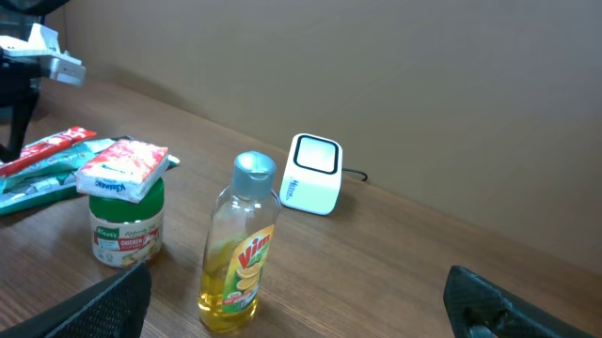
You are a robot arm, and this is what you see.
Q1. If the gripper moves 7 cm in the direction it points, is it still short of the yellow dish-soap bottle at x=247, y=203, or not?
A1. yes

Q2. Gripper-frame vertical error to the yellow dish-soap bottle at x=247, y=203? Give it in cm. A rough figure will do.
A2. You'd move 5 cm down.

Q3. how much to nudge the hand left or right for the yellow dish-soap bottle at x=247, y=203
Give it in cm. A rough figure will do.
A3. 4 cm left, more or less.

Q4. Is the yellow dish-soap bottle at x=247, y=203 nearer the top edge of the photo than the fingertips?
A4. Yes.

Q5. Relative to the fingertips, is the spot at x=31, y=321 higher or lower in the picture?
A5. In the picture, the spot at x=31, y=321 appears lower than the fingertips.

